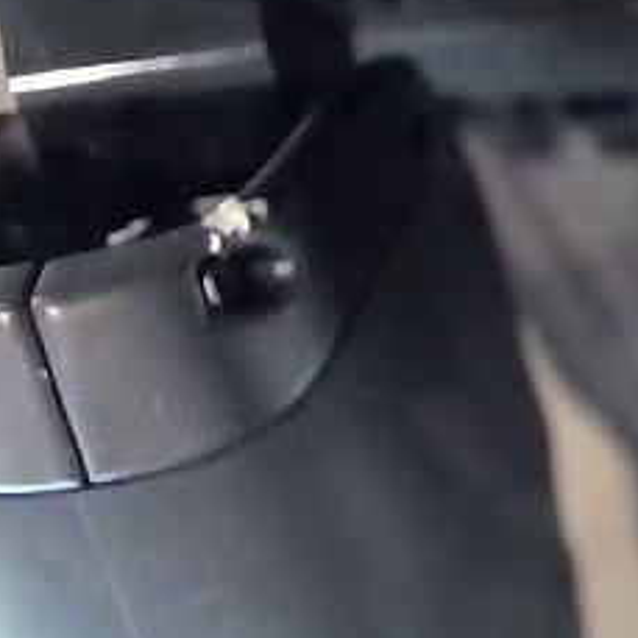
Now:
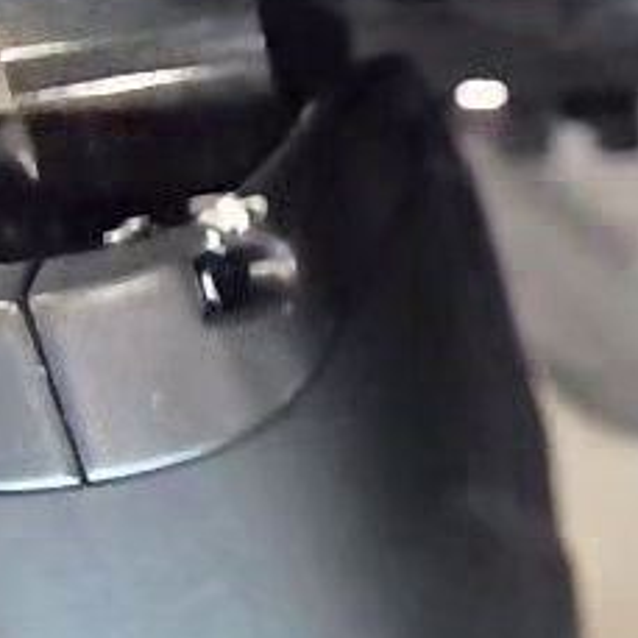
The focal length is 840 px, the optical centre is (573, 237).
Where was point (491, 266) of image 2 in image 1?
on the gripper
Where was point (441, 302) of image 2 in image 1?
on the gripper
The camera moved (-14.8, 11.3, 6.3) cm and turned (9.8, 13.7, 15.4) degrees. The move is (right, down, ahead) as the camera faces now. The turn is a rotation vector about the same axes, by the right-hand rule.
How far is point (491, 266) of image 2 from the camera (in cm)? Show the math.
Match in image 1: it moves with the camera, so can't triangulate
Estimated depth ≈ 8.5 cm
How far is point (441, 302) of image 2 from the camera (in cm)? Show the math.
Match in image 1: it moves with the camera, so can't triangulate
Estimated depth ≈ 7.0 cm
